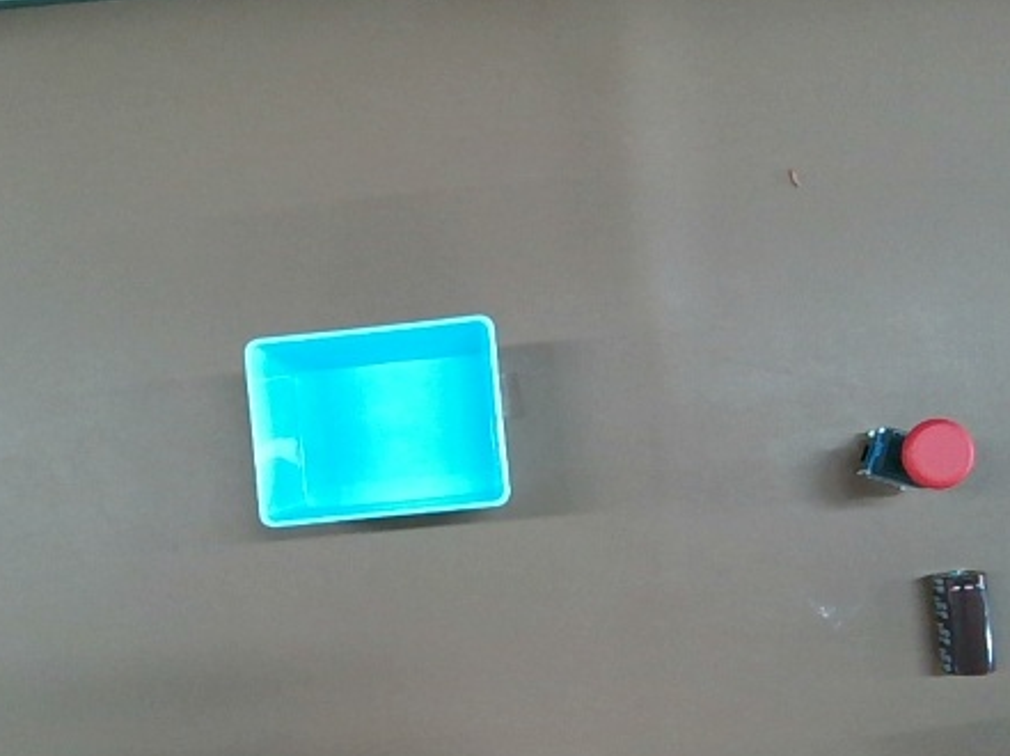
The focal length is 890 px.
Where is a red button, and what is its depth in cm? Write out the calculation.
Pixel: (935, 445)
Edge pixels: (903, 454), (974, 454)
Span in the image = 974 - 903 = 71 px
True span ≈ 3.8 cm
Depth = focal length · true span / span in the image = 890 · 3.8 / 71 = 47.6 cm
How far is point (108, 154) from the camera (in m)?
0.583
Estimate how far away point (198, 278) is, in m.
0.581
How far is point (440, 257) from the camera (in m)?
0.572
